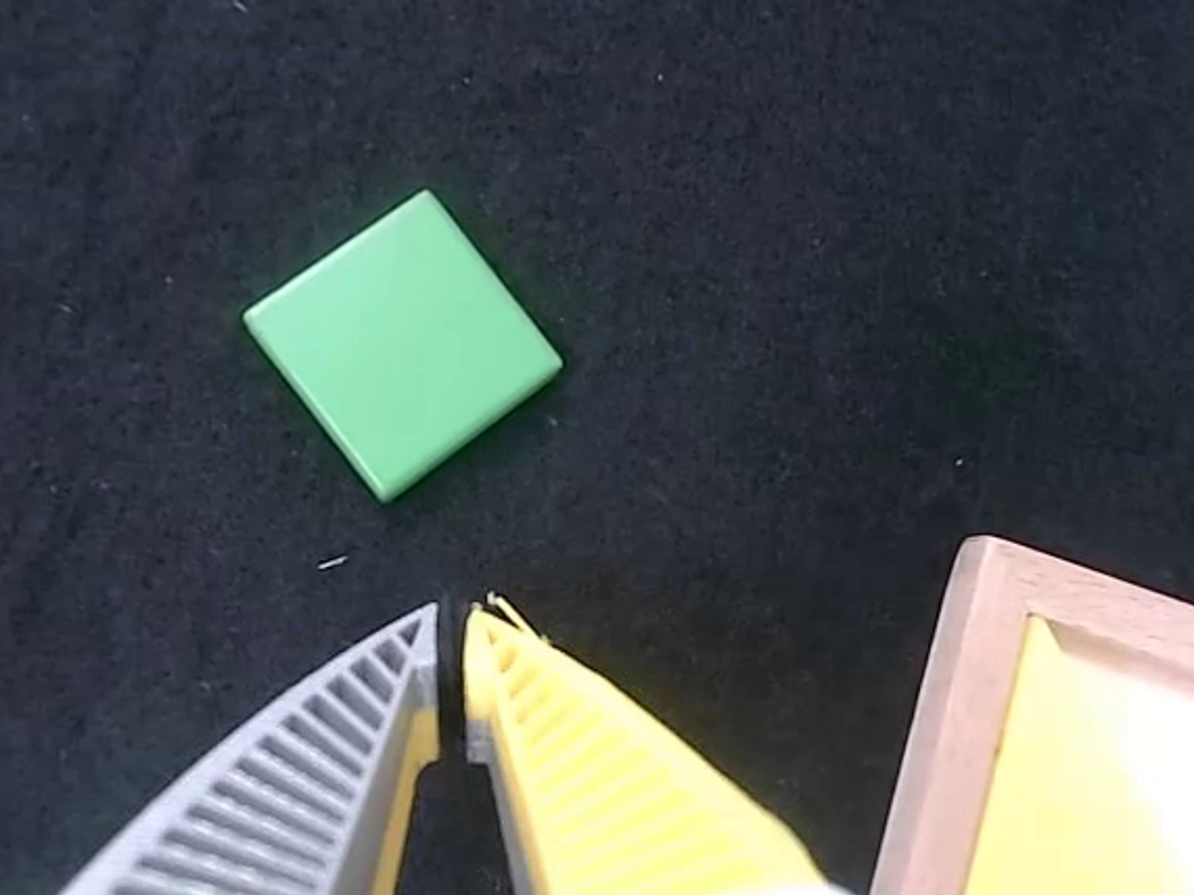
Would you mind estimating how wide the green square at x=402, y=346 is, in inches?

1.4 inches

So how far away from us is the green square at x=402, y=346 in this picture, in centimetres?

14.4 centimetres

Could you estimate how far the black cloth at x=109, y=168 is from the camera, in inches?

5.9 inches

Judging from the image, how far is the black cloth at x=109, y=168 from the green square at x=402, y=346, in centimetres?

5.5 centimetres

